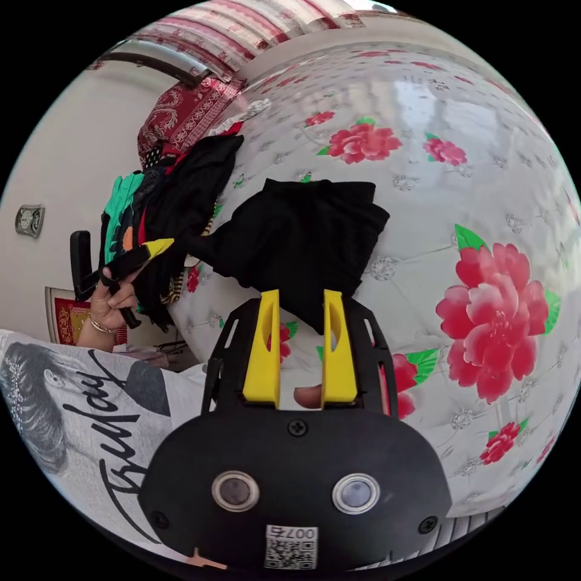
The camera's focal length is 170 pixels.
- Distance (the surface at (207, 350), the surface at (434, 327)): 53 centimetres
- the surface at (207, 350) distance to camera: 44 centimetres
- camera distance difference the surface at (177, 192) vs the surface at (417, 190): 29 centimetres
- true distance the surface at (299, 143) to the surface at (421, 279): 49 centimetres
- distance camera to the surface at (299, 143): 38 centimetres
- lens-to-surface at (421, 279) distance: 21 centimetres
- farthest of the surface at (434, 327) and the surface at (346, 211): the surface at (346, 211)
- distance the surface at (417, 190) to the surface at (346, 211): 15 centimetres
